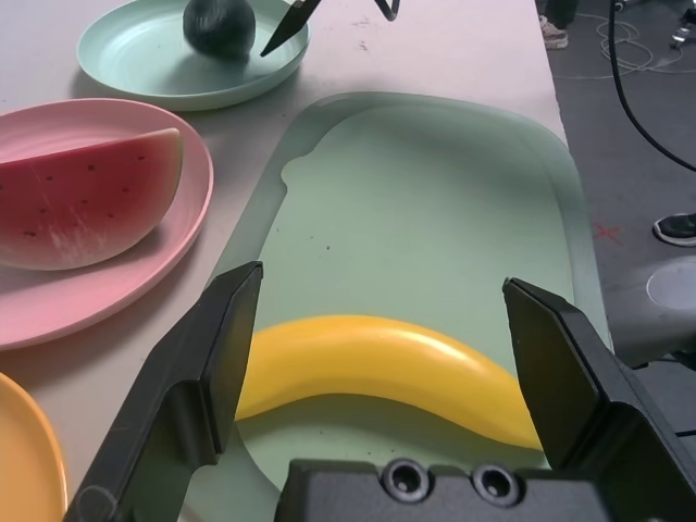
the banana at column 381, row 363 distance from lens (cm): 17.1
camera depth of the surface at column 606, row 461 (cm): 8.0
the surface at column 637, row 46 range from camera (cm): 207.9
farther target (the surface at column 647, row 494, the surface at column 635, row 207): surface at column 635, row 207
